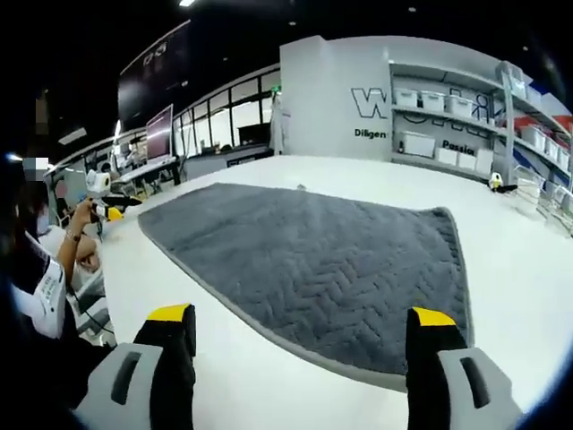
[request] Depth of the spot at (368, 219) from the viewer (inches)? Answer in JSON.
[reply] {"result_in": 12.6}
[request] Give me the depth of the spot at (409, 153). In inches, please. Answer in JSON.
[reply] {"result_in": 72.5}
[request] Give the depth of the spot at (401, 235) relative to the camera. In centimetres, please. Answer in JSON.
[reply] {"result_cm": 26.3}
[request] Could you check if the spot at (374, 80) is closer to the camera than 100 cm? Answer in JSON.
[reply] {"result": false}
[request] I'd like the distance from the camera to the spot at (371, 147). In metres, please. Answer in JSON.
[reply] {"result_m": 2.404}
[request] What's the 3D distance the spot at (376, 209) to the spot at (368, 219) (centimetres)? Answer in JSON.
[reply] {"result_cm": 5.5}
